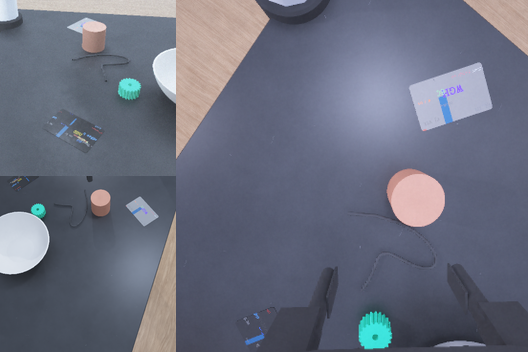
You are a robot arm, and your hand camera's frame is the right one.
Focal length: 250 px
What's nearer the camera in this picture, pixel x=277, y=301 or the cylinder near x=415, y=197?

The cylinder near x=415, y=197

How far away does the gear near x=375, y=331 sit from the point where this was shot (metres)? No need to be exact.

0.30 meters

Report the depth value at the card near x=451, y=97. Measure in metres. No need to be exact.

0.29 meters

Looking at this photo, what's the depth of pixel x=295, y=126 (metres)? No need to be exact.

0.30 meters

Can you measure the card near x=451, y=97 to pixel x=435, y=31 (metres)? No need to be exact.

0.07 meters

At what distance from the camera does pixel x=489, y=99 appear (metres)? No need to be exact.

0.28 meters

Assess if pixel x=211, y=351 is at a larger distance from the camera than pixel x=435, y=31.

Yes

